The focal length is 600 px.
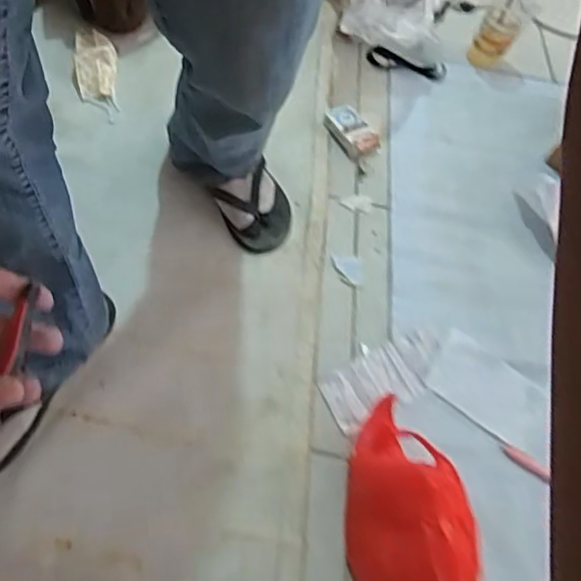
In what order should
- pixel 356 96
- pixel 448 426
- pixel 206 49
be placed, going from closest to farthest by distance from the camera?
pixel 206 49, pixel 448 426, pixel 356 96

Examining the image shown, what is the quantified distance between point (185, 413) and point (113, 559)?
179mm

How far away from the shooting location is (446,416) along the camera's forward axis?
2.936 ft

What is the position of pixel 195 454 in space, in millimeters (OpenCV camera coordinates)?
(-127, 195, 811)

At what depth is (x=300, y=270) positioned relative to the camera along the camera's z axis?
939 mm

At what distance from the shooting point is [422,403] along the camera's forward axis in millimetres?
900

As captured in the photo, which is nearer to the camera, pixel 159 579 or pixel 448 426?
pixel 159 579

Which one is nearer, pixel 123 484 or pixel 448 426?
pixel 123 484

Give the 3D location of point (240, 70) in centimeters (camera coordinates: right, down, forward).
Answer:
(-4.4, -19.6, 50.5)

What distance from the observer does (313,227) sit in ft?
3.210

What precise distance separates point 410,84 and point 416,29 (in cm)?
15.0

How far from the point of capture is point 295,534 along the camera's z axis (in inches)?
31.16

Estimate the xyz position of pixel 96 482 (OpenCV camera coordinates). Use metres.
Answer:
(-0.237, 0.219, 0.756)

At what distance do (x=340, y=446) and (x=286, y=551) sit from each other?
0.137m

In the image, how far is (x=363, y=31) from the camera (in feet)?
3.307

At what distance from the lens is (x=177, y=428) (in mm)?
817

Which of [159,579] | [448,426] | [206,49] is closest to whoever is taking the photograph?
[206,49]

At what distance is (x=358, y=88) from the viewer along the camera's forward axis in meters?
1.149

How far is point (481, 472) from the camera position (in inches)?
34.18

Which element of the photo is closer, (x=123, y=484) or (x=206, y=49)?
(x=206, y=49)

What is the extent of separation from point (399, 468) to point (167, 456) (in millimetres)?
275

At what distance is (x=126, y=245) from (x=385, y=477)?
454 mm

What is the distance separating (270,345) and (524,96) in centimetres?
77.8
